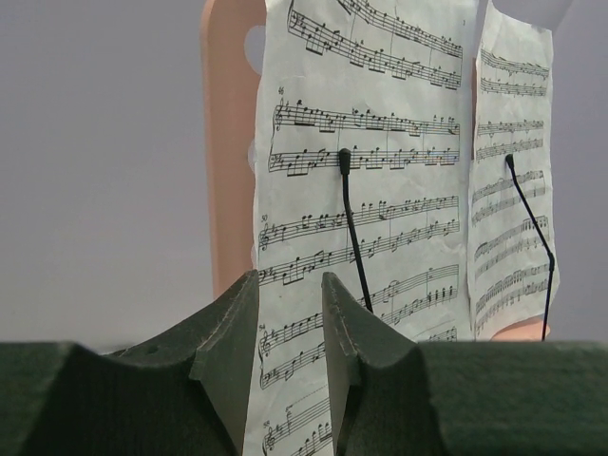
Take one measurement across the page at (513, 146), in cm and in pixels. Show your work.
Actual size: about 30.7 cm
Endpoints: (509, 324), (517, 21)
Apparent size = sqrt((517 - 509)^2 + (324 - 21)^2) = 303 px
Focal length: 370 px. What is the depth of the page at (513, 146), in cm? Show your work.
Distance = focal length * actual size / apparent size = 370 * 30.7 / 303 = 37.5 cm
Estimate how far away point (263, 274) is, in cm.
17.4
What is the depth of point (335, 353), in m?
0.094
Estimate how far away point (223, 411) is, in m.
0.088
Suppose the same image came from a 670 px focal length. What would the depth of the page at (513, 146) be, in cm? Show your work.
Distance = focal length * actual size / apparent size = 670 * 30.7 / 303 = 67.9 cm
